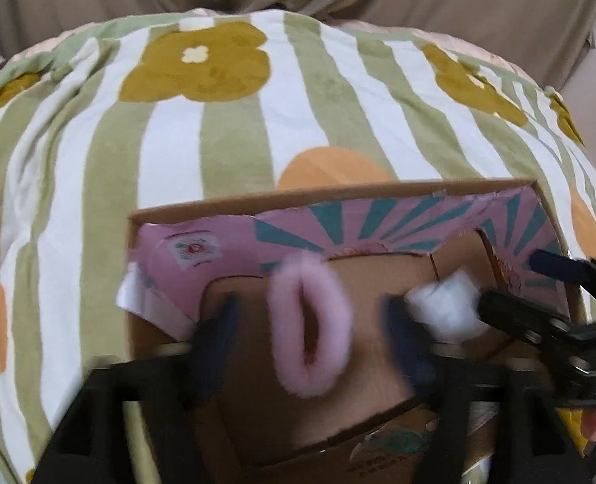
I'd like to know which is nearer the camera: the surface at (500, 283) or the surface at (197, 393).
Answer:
surface at (197, 393)
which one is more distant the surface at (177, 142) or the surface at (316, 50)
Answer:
surface at (316, 50)
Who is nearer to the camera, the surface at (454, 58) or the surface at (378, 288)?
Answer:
surface at (378, 288)
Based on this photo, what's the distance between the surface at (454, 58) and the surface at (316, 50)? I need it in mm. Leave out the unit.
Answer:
371
